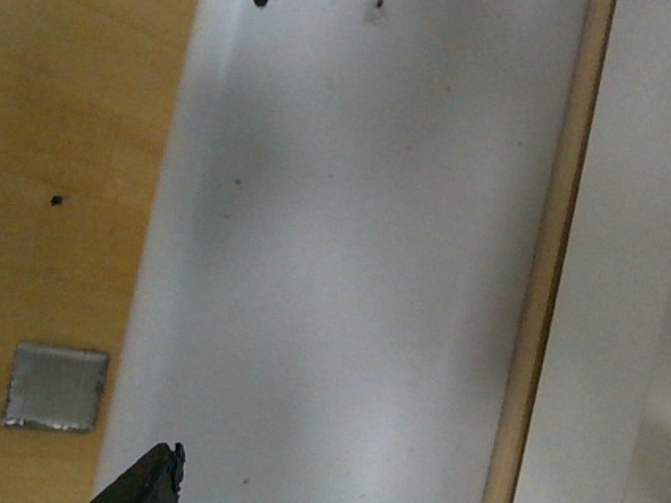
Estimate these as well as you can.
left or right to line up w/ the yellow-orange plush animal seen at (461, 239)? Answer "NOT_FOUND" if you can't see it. NOT_FOUND
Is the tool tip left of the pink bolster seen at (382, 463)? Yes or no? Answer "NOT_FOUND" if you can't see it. NOT_FOUND
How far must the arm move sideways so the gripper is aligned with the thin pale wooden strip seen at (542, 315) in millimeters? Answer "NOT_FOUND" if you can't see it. right: 70
